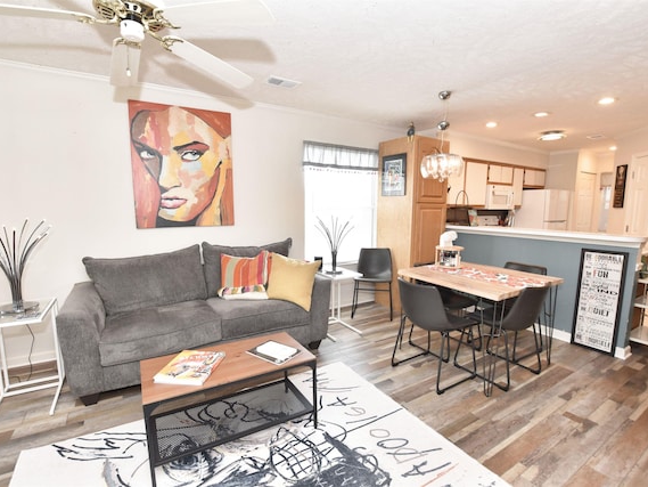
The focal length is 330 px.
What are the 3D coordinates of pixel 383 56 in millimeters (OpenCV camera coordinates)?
(421, -1327, 2337)

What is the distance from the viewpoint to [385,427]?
6.58ft

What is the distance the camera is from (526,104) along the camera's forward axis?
342 centimetres

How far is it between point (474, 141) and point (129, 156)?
4.65m

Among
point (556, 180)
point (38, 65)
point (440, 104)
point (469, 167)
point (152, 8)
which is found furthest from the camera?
point (556, 180)

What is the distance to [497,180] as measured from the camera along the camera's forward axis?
210 inches

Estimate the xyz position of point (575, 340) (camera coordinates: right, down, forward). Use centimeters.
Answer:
(247, 95, 323)

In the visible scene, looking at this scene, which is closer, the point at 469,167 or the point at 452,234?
the point at 452,234

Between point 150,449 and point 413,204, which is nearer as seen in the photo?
point 150,449

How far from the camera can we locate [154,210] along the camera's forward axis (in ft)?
10.1

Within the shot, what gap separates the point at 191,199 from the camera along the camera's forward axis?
10.5 feet

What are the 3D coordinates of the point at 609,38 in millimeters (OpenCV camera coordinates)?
(1774, -1272, 2047)

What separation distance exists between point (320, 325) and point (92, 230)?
2177 millimetres

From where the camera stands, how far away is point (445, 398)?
233 cm

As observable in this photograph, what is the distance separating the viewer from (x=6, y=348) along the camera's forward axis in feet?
8.62

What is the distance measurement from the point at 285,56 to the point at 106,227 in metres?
2.12

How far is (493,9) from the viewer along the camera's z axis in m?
1.76

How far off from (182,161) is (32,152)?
1106 millimetres

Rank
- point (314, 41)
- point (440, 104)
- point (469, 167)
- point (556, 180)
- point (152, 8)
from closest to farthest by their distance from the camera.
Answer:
point (152, 8) → point (314, 41) → point (440, 104) → point (469, 167) → point (556, 180)

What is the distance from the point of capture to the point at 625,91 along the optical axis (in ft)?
9.94

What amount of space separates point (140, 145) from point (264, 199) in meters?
1.27

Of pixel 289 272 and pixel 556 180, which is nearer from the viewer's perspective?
pixel 289 272

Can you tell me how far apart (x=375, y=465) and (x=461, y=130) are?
14.4 ft
